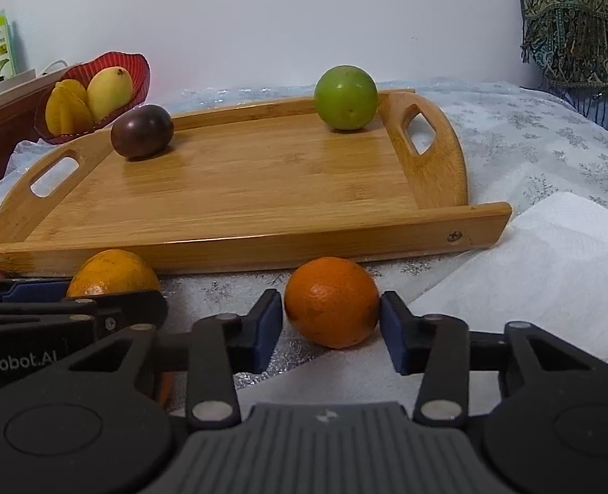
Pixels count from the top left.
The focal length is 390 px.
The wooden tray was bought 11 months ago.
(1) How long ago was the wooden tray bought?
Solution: The wooden tray was bought 11 months ago.
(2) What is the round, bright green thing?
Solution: A green fruit, possibly an apple or a lime
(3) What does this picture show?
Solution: A robot gripper is at an orange fruit in front of a wooden tray that holds a green fruit and a dark purple fruit.
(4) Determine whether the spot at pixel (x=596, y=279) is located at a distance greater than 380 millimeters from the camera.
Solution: Nope.
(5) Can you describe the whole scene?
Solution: A black gripper reaches in from the bottom, with an orange fruit between its fingers and another orange fruit partly hidden behind a black part on the left. Behind them, a wooden tray with handles sits on a patterned cloth and holds a green fruit and a dark fruit. A red bowl with yellow fruit stands at the back left, against a pale wall.
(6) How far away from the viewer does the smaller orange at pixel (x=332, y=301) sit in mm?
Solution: 135 millimeters.
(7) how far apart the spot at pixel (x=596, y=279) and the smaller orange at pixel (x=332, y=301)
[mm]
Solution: 144 millimeters.
